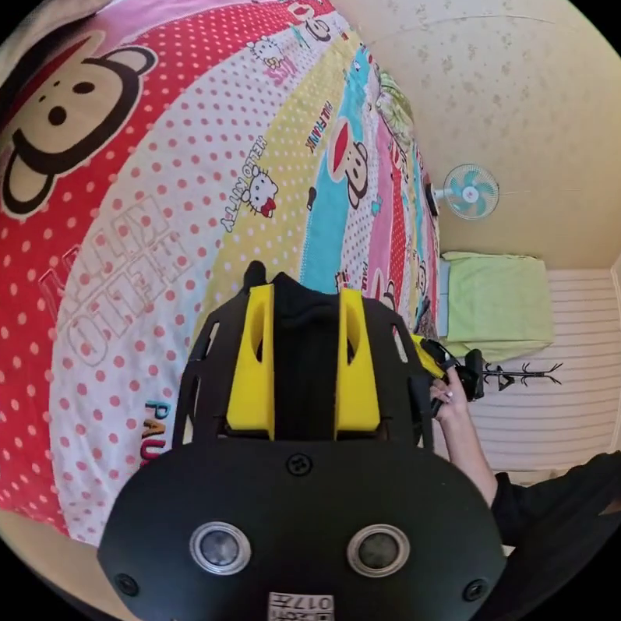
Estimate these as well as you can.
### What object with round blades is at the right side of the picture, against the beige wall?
An electric fan

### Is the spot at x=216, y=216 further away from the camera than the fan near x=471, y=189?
no

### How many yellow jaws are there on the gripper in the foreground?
Two

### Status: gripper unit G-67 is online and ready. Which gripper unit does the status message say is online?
G-67

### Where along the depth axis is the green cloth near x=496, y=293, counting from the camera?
roughly 1550mm

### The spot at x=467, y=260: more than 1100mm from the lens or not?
yes

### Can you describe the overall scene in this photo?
A black and yellow gripper is held over a bed with a colorful cartoon-patterned cover, in a room seen sideways. Beyond it are a fan, a light green cloth and a black stand with hooks, and a person's arm in a dark sleeve reaches in from the right.

